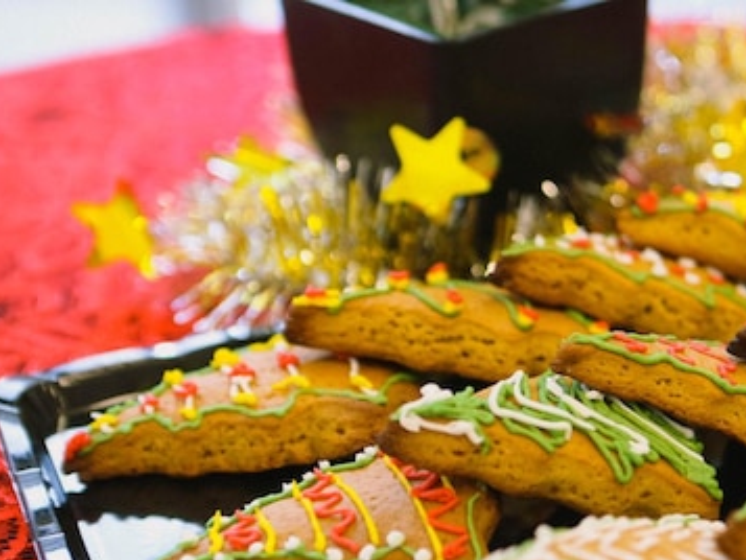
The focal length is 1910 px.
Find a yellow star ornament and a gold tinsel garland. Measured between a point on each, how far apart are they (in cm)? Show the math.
Yellow star ornament: at (433, 170), depth ≈ 62.9 cm
Gold tinsel garland: at (370, 235), depth ≈ 66.1 cm
Offset in the image plane ≈ 3.1 cm
Depth offset = 66.1 − 62.9 = 3.2 cm
Distance = √(offset in the image plane² + depth offset²) = √(3.1² + 3.2²) = 4.5 cm
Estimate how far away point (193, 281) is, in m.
0.695
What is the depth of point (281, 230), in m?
0.659
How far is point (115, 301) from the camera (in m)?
0.685
